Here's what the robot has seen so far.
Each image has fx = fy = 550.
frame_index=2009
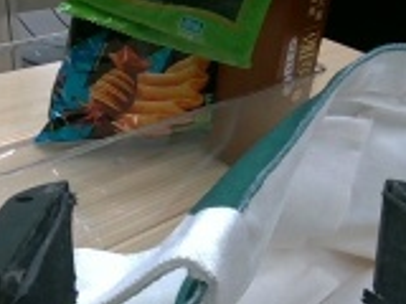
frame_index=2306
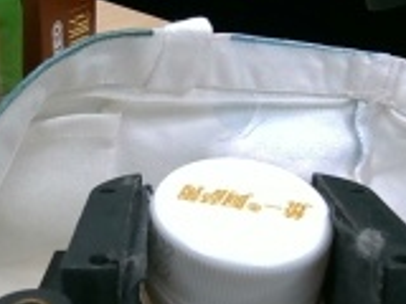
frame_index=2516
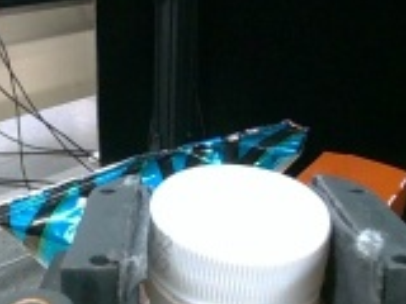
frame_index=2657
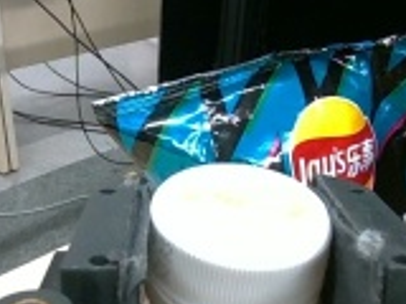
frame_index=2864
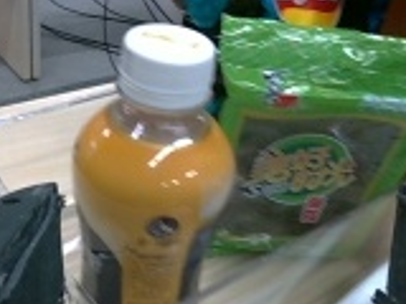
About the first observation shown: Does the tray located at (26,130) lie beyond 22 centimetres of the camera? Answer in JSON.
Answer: {"answer": true}
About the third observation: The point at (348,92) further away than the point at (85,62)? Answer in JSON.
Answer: {"answer": false}
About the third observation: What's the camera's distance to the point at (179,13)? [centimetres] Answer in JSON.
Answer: {"answer_cm": 138.5}
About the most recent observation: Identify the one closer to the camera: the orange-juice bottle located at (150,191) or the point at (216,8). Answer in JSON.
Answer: {"answer": "orange-juice bottle located at (150,191)"}
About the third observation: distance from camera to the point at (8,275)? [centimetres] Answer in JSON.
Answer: {"answer_cm": 151.3}
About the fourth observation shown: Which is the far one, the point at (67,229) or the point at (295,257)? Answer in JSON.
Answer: {"answer": "point at (67,229)"}
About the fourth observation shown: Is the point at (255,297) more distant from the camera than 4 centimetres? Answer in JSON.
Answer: {"answer": true}
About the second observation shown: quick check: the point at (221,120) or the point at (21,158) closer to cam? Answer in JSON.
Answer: {"answer": "point at (21,158)"}
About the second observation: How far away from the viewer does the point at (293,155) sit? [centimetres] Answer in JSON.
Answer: {"answer_cm": 26.8}
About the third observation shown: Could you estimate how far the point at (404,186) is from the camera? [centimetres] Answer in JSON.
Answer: {"answer_cm": 27.6}
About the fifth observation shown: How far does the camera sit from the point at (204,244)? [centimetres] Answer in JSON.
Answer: {"answer_cm": 20.4}
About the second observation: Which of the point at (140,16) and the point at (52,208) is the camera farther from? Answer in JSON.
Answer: {"answer": "point at (140,16)"}
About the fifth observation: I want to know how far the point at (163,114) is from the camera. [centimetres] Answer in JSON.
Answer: {"answer_cm": 17.9}
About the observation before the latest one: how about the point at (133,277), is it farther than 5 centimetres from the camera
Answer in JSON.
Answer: {"answer": true}
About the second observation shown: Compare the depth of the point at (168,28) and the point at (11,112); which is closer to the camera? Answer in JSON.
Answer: {"answer": "point at (11,112)"}
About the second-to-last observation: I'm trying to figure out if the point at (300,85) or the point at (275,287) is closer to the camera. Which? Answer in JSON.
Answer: {"answer": "point at (275,287)"}
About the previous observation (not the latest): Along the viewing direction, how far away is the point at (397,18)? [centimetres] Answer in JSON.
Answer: {"answer_cm": 119.5}
